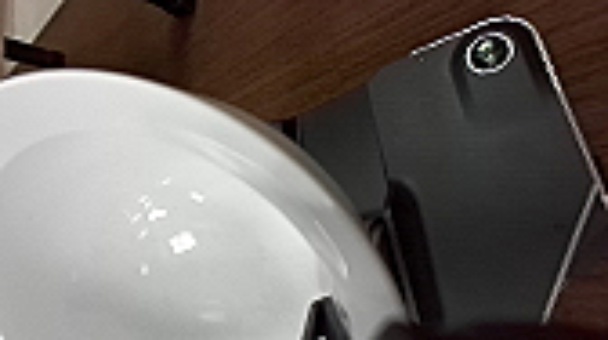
the spot at column 218, row 218 camera range (centimetres): 14.0
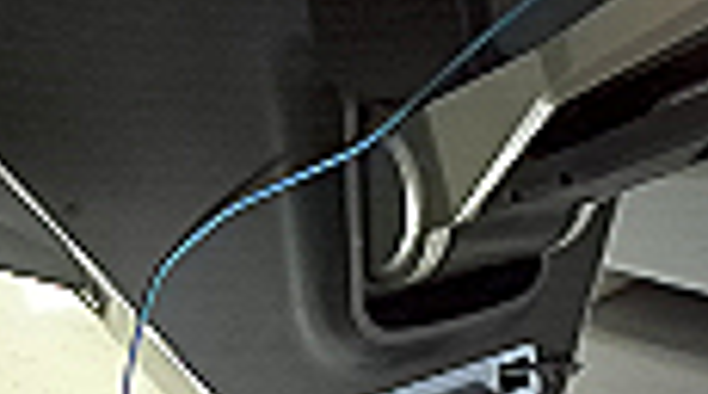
the spot at column 193, row 292 camera range (centimetres): 35.9
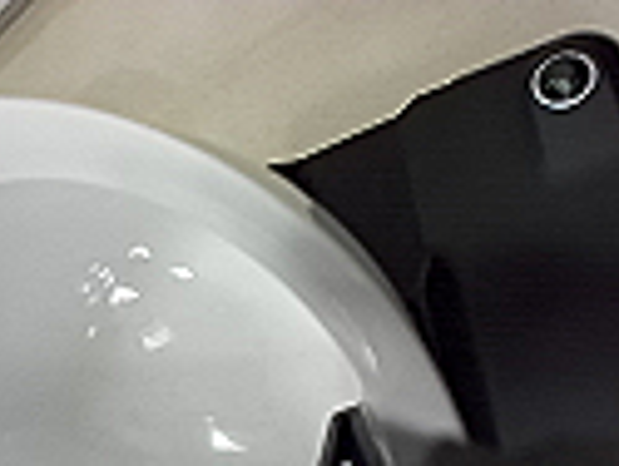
the spot at column 56, row 349 camera range (centimetres): 17.5
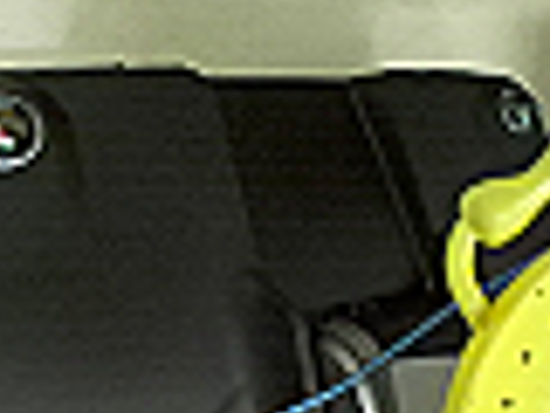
the spot at column 292, row 65 camera range (centimetres): 92.9
